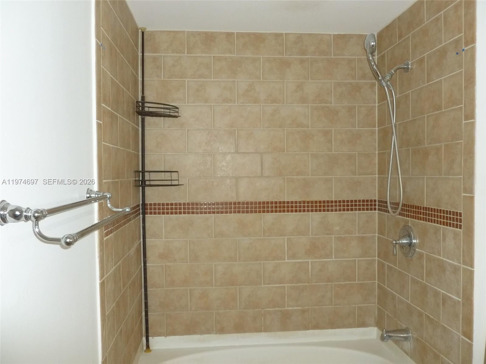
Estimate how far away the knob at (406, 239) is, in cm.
212.1
